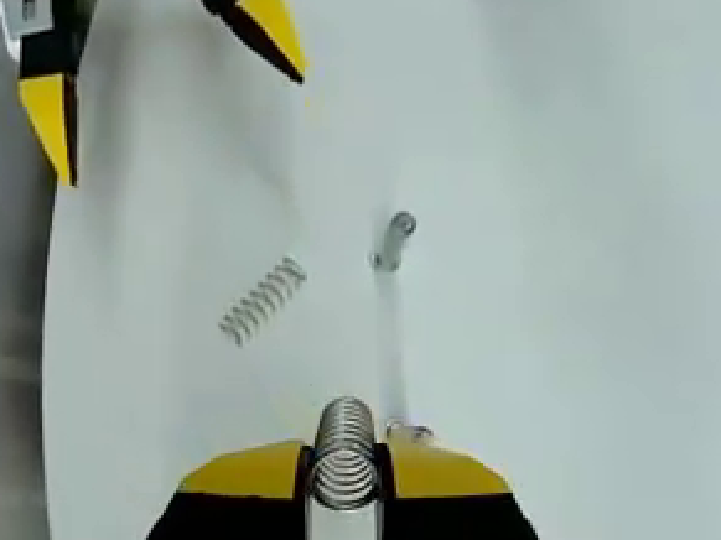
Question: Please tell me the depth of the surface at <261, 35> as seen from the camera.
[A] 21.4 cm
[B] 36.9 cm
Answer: [A]

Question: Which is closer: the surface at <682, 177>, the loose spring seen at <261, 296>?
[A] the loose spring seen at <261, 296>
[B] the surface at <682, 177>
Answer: [A]

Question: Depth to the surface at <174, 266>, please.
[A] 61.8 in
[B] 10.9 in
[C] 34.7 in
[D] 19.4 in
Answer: [B]

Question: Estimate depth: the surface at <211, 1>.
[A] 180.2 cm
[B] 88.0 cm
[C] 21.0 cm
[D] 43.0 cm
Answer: [C]

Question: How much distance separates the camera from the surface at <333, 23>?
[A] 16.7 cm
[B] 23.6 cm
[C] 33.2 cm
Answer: [C]

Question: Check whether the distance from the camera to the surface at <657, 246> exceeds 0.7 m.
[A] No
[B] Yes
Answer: [A]

